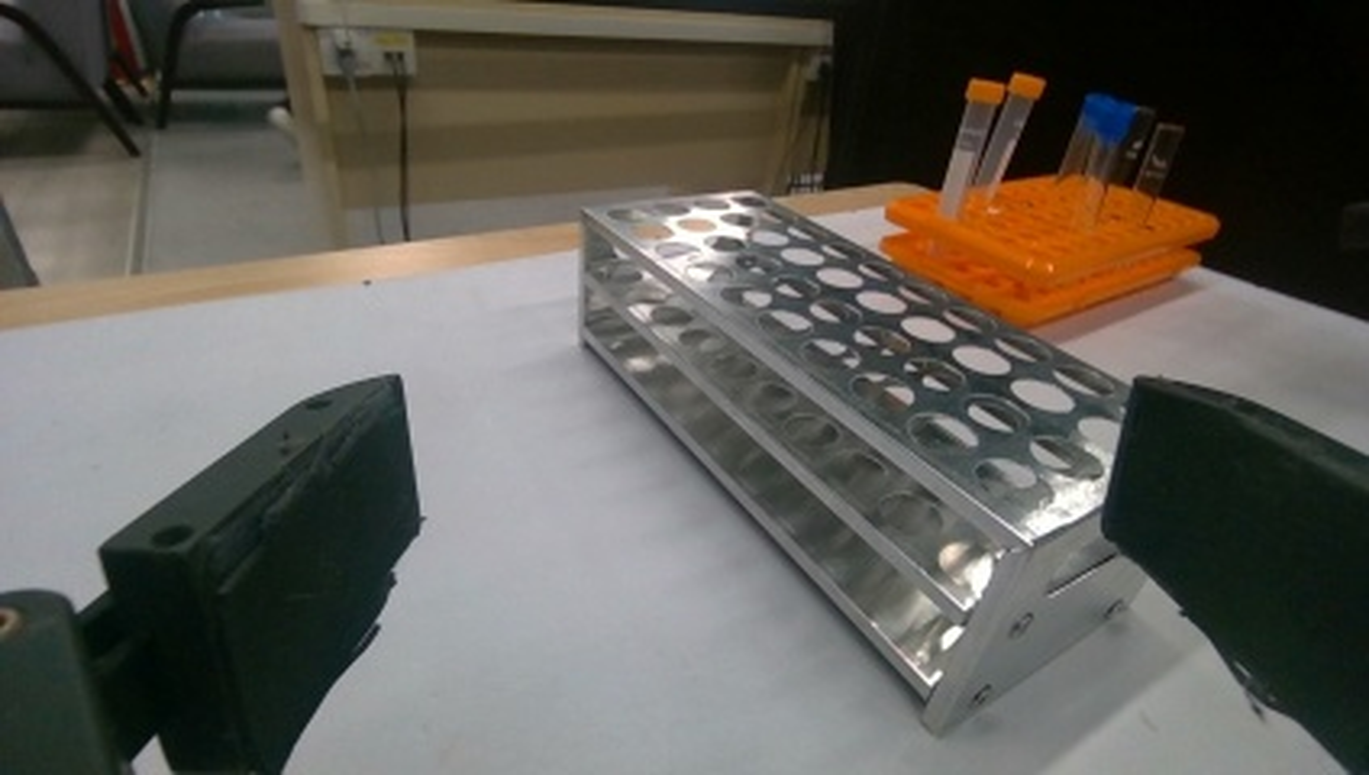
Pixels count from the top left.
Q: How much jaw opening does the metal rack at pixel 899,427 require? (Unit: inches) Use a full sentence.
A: Edge to edge, the metal rack at pixel 899,427 spans 4 in.
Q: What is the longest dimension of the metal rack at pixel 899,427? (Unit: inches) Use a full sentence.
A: Taking its longest dimension, the metal rack at pixel 899,427 measures about 10 in.
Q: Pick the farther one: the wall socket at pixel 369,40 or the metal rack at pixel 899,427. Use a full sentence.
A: When the wall socket at pixel 369,40 and the metal rack at pixel 899,427 are compared by camera distance, the farther is the wall socket.
